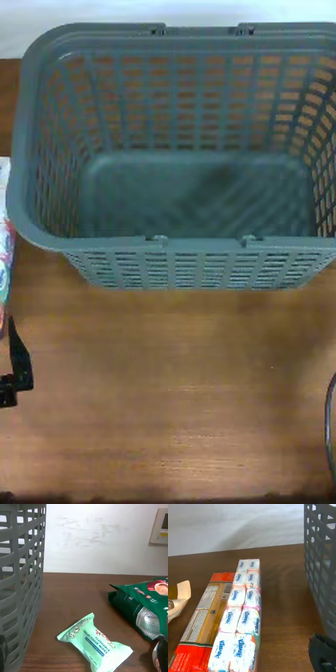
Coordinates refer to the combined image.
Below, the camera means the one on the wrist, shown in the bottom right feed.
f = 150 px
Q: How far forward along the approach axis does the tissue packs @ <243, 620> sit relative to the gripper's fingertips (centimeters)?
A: About 11.2 centimeters
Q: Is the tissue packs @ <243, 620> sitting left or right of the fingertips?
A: Right
